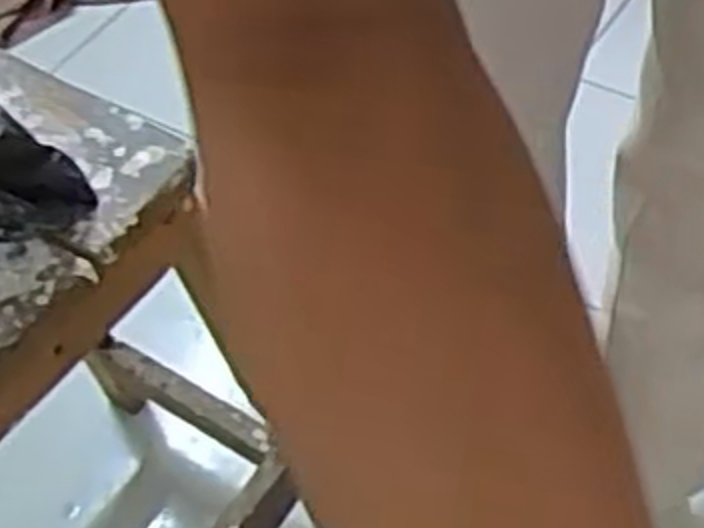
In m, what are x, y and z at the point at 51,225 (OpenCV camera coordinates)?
(-0.170, -0.023, 0.726)

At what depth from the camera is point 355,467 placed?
263mm

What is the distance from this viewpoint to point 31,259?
73.0 cm

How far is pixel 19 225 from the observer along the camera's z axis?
0.719 m

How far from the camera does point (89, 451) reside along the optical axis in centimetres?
126.9

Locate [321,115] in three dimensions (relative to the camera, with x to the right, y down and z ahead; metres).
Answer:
(-0.006, -0.033, 0.276)

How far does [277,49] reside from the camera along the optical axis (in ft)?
0.901

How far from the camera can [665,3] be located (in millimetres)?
702

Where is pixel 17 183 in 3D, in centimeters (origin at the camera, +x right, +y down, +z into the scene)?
(-18.5, -4.6, 71.1)

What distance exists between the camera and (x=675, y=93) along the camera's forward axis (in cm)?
69.6

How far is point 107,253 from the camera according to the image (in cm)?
73.4

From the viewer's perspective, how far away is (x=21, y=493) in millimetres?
1189
